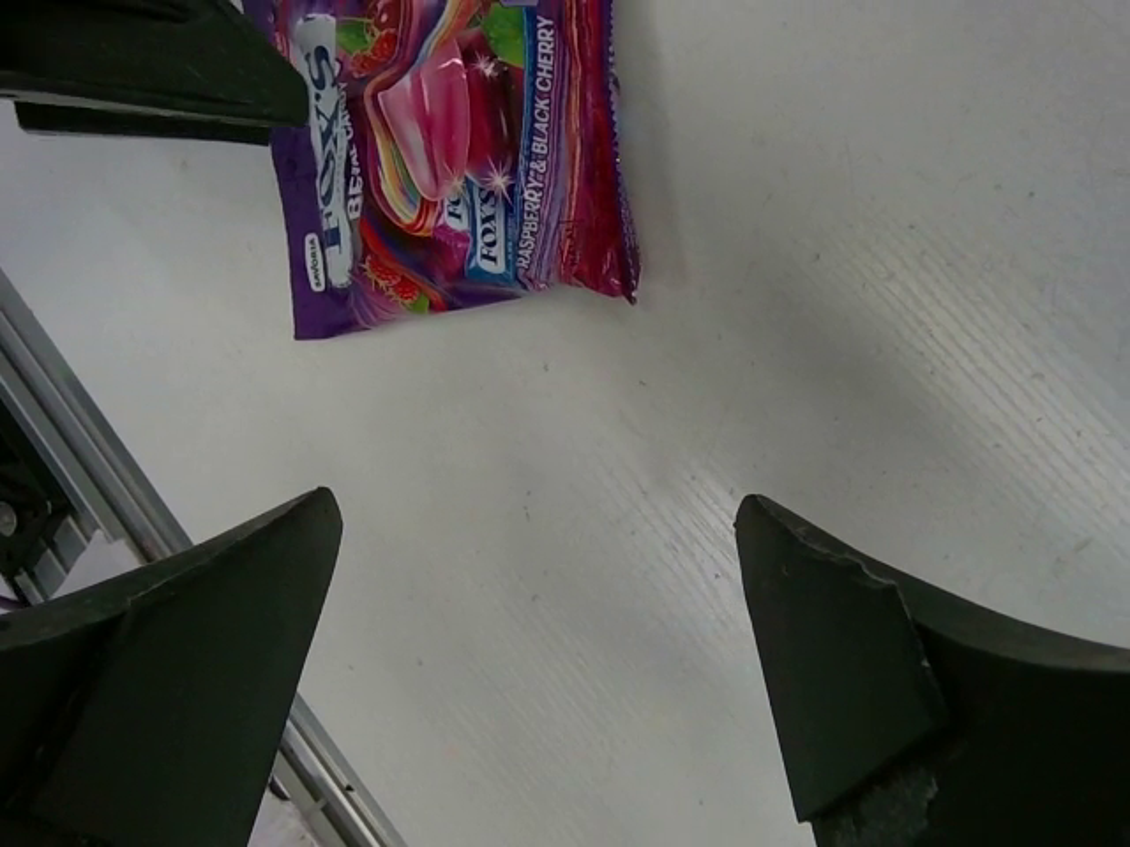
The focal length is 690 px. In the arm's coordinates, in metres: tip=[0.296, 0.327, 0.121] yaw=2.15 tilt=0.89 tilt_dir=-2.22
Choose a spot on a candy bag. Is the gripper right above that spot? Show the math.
Candy bag: pixel (451, 159)
Where the gripper would land: (660, 464)
Gap right in the picture ≈ -0.062 m
Gap up in the picture ≈ 0.101 m
Picture right, in the arm's axes = (cos(yaw), sin(yaw)) = (cos(2.15), sin(2.15)) = (-0.547, 0.837)
Picture up, in the arm's axes = (-sin(yaw), cos(yaw)) = (-0.837, -0.547)
Move = gap right × picture right + gap up × picture up = -0.062 × (-0.547, 0.837) + 0.101 × (-0.837, -0.547) = (-0.051, -0.107) m
Goal = tip + move = (0.296, 0.327) + (-0.051, -0.107) = (0.245, 0.220) m
Distance to move = √((-0.051)² + (-0.107)²) = 0.119 m
Lined up (within 0.02 m)? 0.119 ≥ 0.02, so no
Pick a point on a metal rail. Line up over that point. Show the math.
Metal rail: pixel (106, 477)
Where the gripper would land: (660, 464)
Gap right in the picture ≈ -0.305 m
Gap up in the picture ≈ -0.021 m
Picture right, in the arm's axes = (cos(yaw), sin(yaw)) = (cos(2.15), sin(2.15)) = (-0.547, 0.837)
Picture up, in the arm's axes = (-sin(yaw), cos(yaw)) = (-0.837, -0.547)
Move = gap right × picture right + gap up × picture up = -0.305 × (-0.547, 0.837) + (-0.021) × (-0.837, -0.547) = (0.184, -0.244) m
Goal = tip + move = (0.296, 0.327) + (0.184, -0.244) = (0.480, 0.083) m
Distance to move = √(0.184² + (-0.244)²) = 0.306 m
Lined up before moving (within 0.02 m)? 0.306 ≥ 0.02, so no
